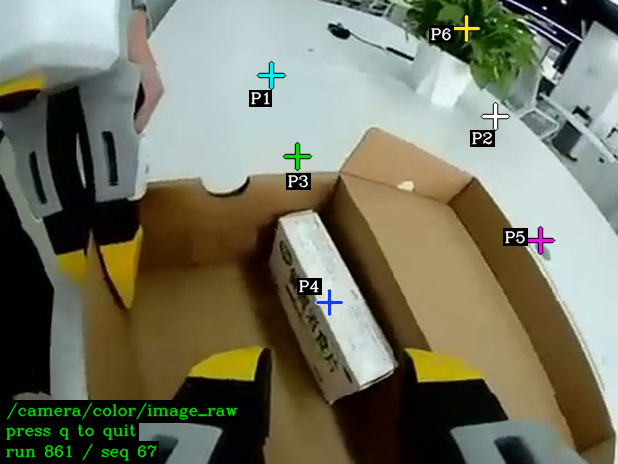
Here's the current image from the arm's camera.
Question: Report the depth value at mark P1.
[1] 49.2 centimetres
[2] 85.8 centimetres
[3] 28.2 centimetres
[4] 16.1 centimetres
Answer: 1

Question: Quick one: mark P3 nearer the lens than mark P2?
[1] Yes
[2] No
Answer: 1

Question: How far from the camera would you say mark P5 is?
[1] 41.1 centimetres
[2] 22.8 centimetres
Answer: 1

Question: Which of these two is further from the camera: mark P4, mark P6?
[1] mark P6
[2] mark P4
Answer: 1

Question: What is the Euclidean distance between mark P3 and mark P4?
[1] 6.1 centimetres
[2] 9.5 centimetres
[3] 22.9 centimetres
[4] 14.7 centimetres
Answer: 3

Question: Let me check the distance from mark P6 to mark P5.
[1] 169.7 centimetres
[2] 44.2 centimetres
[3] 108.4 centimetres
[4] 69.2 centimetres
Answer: 2

